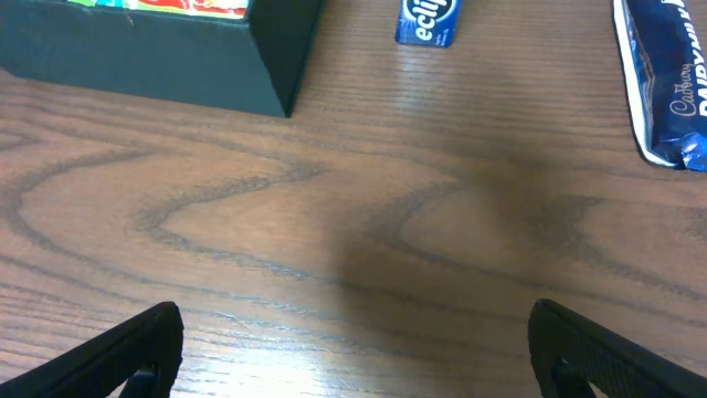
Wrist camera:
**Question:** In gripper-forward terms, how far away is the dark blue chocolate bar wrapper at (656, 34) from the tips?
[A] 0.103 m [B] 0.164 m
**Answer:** B

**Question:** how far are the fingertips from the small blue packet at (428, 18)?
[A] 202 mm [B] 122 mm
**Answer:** A

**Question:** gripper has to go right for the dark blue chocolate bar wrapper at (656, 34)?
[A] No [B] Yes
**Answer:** B

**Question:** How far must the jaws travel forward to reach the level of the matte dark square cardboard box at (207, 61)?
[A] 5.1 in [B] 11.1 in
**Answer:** A

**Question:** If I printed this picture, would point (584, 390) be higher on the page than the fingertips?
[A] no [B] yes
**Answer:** A

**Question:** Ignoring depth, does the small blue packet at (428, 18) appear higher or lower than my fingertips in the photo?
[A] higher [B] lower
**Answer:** A

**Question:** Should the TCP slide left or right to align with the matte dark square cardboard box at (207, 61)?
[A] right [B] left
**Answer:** B

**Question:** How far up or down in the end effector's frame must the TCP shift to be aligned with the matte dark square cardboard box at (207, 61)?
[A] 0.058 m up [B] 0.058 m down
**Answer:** A

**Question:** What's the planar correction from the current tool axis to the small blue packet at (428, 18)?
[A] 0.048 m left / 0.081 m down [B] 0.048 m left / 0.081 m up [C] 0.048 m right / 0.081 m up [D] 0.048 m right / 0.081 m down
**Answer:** C

